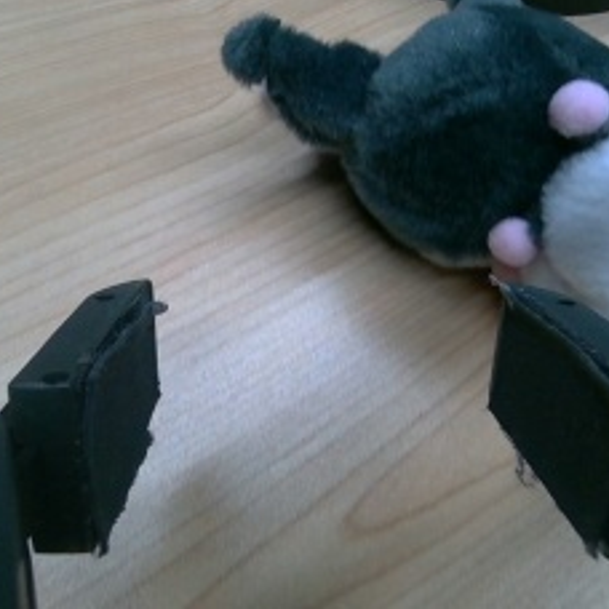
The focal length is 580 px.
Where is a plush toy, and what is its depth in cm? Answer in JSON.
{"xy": [511, 148], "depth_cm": 12.2}
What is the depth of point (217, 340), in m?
0.142
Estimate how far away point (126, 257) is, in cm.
15.6
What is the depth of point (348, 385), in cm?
13.6
